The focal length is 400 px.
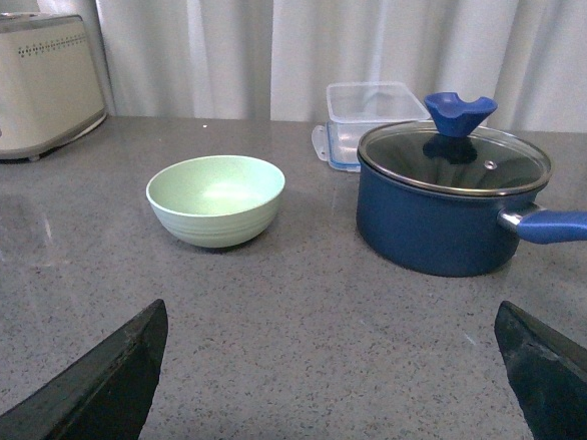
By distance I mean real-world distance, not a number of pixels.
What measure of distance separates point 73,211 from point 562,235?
1.551 ft

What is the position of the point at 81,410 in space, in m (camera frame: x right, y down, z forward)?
(-0.035, 0.032, 0.065)

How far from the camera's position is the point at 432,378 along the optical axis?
0.849 feet

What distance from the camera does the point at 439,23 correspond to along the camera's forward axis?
65.3 centimetres

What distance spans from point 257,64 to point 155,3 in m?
0.196

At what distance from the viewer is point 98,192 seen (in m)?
0.493

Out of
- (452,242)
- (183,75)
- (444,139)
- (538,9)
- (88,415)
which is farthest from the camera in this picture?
(183,75)

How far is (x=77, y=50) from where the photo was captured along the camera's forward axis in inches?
25.36

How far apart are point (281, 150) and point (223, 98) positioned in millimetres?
200

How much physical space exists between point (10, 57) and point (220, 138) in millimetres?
299

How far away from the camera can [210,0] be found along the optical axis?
639mm

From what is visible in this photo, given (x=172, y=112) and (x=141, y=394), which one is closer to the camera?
(x=141, y=394)

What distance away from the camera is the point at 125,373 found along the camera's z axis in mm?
78

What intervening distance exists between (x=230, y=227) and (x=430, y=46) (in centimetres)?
51.8

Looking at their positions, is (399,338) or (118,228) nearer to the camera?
(399,338)

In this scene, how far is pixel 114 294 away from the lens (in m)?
0.329

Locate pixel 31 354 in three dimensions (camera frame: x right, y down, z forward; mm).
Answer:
(-183, 94, 275)

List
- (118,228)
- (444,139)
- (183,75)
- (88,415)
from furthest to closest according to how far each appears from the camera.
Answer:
(183,75)
(118,228)
(444,139)
(88,415)

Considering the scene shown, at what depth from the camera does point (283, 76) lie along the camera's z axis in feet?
2.305

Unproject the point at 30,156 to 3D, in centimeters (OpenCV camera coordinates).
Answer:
(-38.2, -9.2, 57.3)

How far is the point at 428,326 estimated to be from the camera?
0.298 m

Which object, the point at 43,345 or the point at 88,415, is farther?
the point at 43,345

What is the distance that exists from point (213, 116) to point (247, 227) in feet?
1.515
